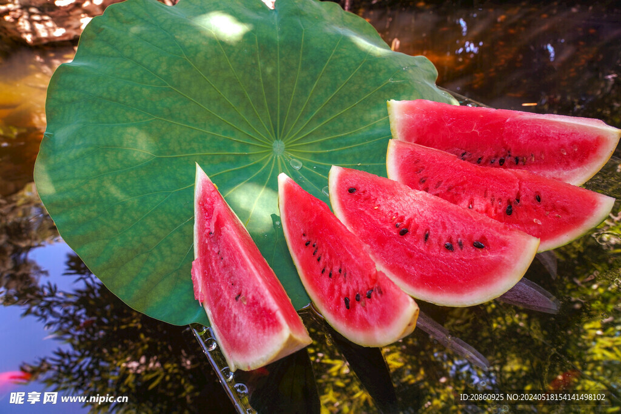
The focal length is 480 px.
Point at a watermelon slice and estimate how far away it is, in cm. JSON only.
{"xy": [501, 193], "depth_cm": 41.4}
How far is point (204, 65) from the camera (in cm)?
46.3
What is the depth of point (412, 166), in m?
0.44
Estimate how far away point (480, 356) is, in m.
0.36
